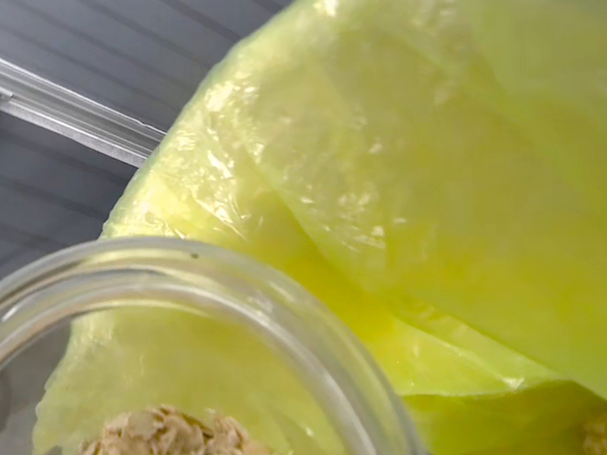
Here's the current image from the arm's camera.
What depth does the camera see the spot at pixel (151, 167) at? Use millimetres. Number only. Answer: 176
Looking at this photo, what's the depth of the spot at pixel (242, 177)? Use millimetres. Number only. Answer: 159
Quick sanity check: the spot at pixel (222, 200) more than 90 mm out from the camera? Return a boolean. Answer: true
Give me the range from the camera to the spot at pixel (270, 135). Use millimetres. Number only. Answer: 147
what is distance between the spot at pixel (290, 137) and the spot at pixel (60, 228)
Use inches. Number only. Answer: 20.3
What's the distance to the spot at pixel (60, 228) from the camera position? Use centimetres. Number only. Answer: 55.8
